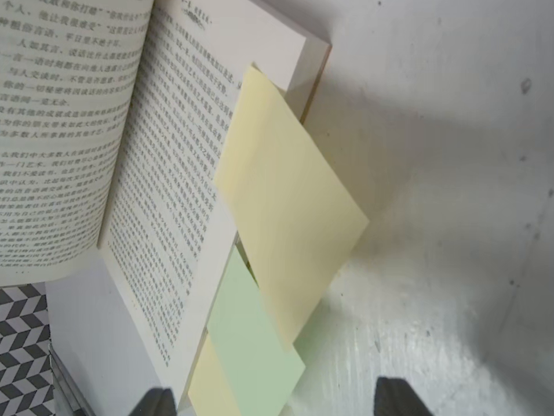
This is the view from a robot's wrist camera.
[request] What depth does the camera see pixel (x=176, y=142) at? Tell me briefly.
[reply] Maybe 185 mm.
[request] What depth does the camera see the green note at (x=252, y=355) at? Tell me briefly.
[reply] Maybe 170 mm.
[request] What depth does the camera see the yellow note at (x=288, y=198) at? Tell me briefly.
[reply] Maybe 132 mm.
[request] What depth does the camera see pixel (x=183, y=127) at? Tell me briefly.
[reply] Maybe 179 mm.
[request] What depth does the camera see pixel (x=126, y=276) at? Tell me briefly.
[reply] Maybe 258 mm.
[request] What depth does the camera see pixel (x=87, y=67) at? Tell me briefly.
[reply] Maybe 169 mm.
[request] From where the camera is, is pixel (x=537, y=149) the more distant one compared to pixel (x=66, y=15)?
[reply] no
